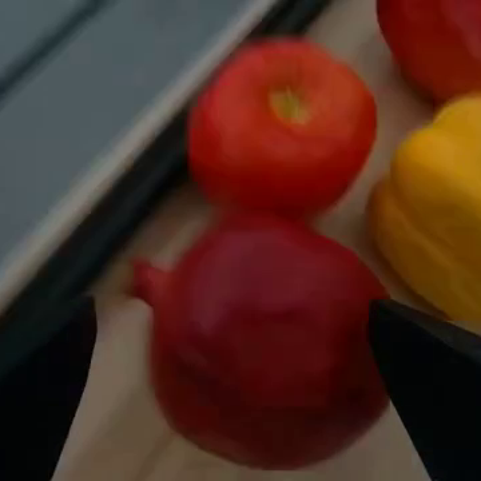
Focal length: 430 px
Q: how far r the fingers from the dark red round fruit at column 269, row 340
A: Measured from the fingertips, the dark red round fruit at column 269, row 340 is 0.9 cm away.
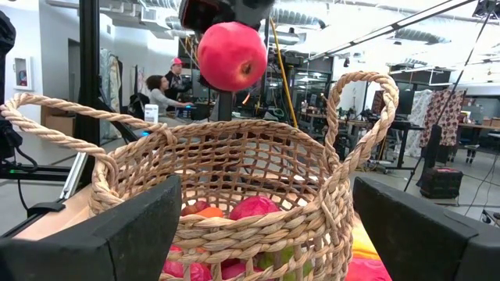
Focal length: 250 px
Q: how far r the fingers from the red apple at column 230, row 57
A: Measured from the fingertips, the red apple at column 230, row 57 is 17.1 cm away.
